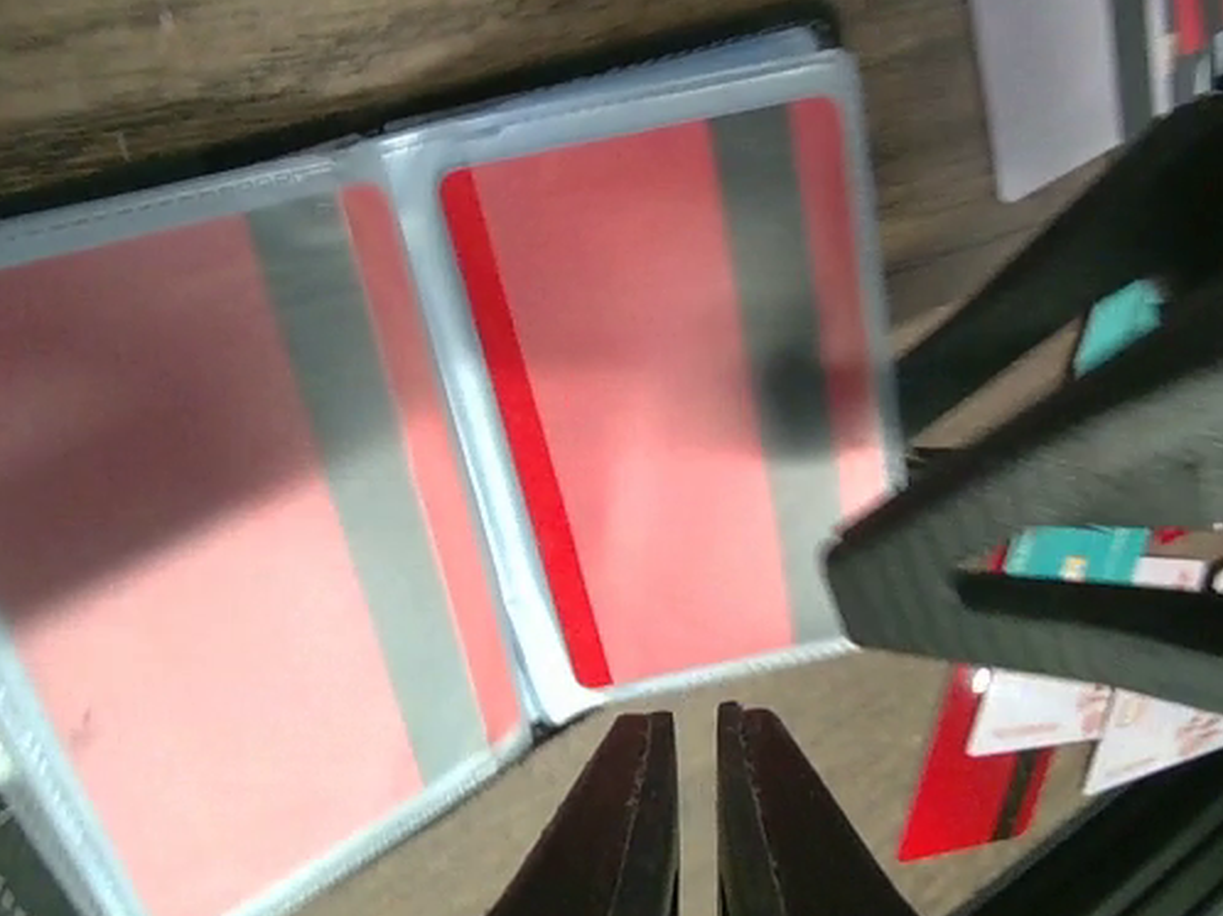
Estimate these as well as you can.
Width-wise, the red VIP card at (664, 278) comes in at 5.5 cm.
